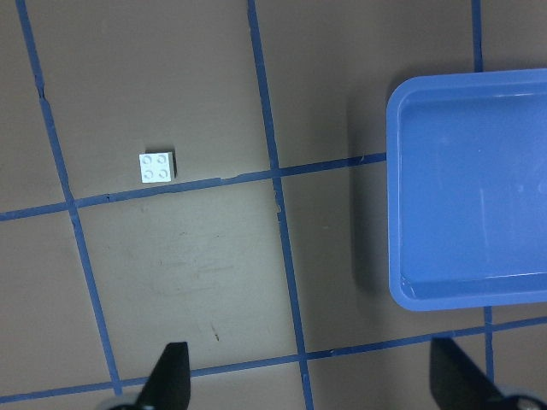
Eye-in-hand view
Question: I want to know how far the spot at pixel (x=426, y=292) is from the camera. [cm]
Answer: 47.4cm

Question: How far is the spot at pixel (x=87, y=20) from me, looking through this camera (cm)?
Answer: 42.7cm

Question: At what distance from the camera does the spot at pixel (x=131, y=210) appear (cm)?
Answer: 46.9cm

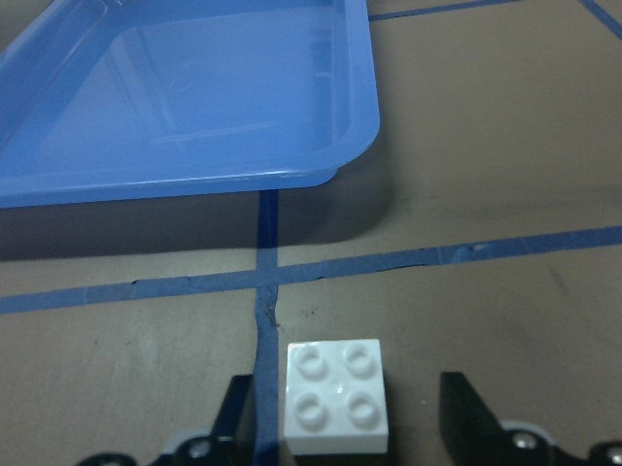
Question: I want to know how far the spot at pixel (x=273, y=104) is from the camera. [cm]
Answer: 29.5cm

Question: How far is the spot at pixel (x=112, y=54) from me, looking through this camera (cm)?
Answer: 37.6cm

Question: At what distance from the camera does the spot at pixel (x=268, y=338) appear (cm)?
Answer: 18.2cm

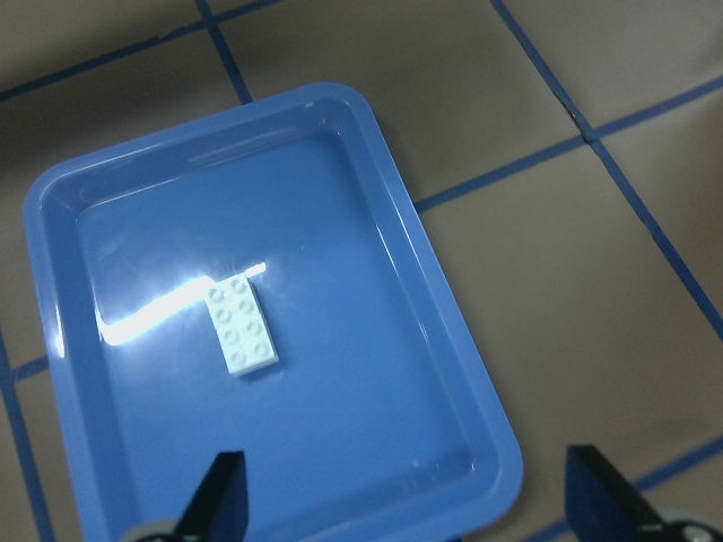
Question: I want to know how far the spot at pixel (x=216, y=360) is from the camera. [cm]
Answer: 37.2cm

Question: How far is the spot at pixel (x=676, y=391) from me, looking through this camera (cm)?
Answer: 35.8cm

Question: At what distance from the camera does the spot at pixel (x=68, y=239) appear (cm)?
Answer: 39.1cm

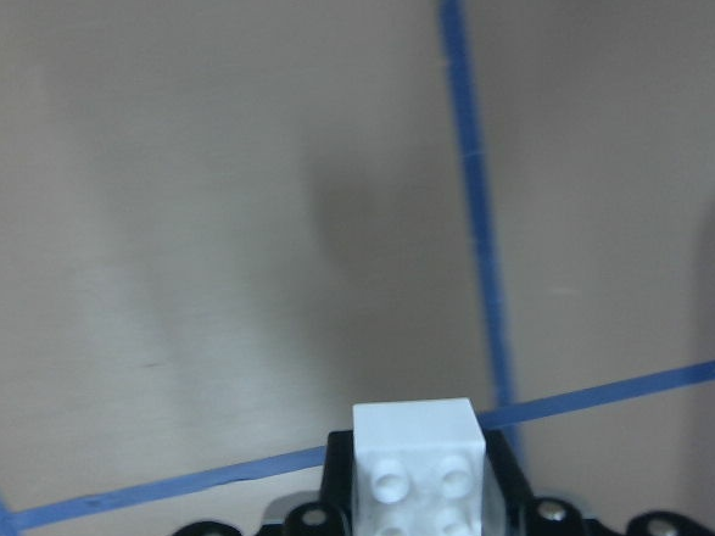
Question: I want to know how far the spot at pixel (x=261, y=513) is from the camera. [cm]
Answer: 28.3cm

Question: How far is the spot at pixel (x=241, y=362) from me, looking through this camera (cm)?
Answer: 26.1cm

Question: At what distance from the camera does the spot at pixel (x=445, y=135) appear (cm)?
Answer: 23.5cm

